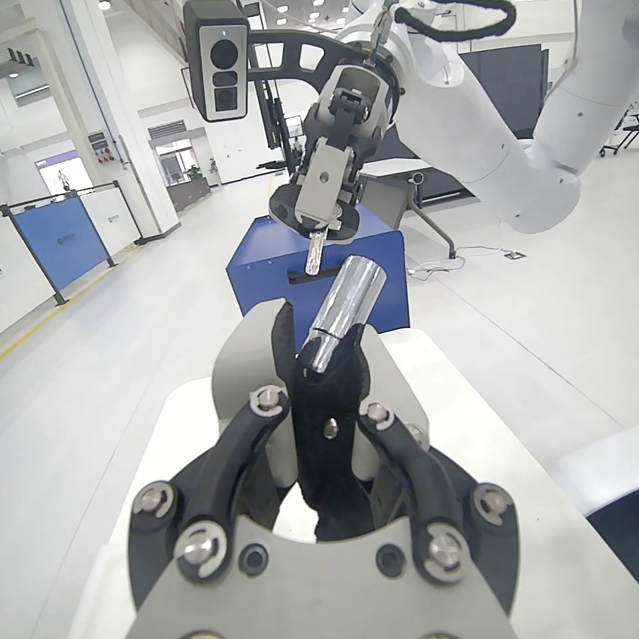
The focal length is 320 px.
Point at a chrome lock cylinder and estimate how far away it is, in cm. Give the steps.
Pixel: (340, 312)
Endpoints: (322, 305), (358, 323)
Size in the image = √((358 − 322)² + (323 − 305)²) = 40 px
Physical size ≈ 1.7 cm
Depth = focal length × physical size / size in the image = 320 × 1.7 / 40 = 13.6 cm
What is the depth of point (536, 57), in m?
3.668
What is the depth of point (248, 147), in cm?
676.4
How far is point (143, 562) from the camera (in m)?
0.062
